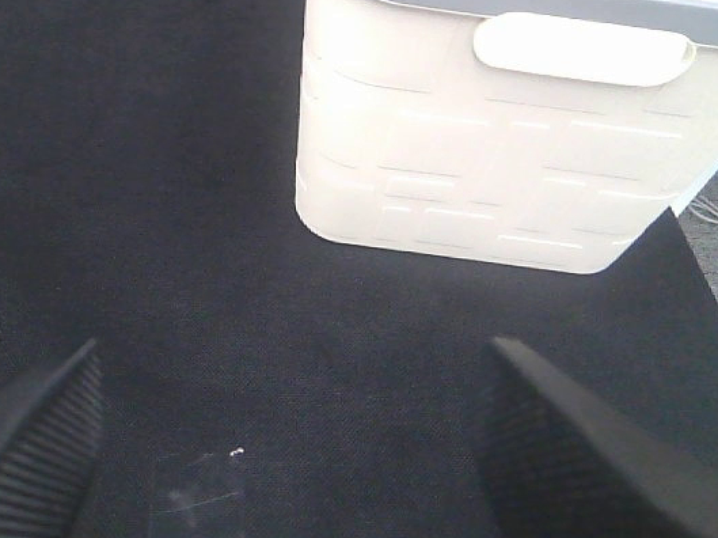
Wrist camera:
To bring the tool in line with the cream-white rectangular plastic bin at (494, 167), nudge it right.
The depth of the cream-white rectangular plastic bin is 36.1 centimeters.
